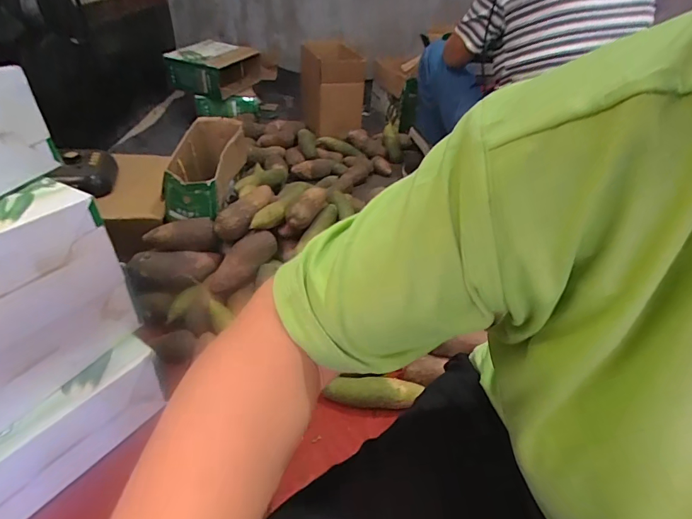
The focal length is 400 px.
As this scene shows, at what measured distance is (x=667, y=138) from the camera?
14.8cm

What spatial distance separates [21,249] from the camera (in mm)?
489

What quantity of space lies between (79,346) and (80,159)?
1.916 ft

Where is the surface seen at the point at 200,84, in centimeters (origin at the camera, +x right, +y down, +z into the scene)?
(-64.3, -77.4, 179.0)

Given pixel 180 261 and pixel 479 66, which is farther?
pixel 479 66

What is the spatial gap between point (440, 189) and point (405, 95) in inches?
66.19

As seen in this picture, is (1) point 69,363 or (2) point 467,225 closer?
(2) point 467,225

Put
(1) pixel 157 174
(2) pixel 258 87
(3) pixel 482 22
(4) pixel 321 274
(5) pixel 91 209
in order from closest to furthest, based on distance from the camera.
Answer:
(4) pixel 321 274, (5) pixel 91 209, (3) pixel 482 22, (1) pixel 157 174, (2) pixel 258 87

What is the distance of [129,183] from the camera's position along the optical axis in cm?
122.4

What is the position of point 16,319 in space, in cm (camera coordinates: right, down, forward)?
(-42.4, 7.7, 52.0)

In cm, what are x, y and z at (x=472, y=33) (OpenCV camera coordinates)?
(33.8, -60.5, 108.3)

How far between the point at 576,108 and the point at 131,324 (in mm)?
743

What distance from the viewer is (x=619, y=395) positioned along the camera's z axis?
0.19 m

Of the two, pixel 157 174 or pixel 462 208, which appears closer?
pixel 462 208

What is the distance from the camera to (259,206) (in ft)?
3.08

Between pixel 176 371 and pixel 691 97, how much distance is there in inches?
33.53

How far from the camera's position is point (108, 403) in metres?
0.64

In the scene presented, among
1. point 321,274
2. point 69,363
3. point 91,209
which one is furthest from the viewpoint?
point 69,363

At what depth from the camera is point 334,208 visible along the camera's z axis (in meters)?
1.00

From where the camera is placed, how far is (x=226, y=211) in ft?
2.95

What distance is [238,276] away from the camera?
35.43 inches

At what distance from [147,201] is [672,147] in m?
1.37

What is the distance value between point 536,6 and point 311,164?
2.664 feet
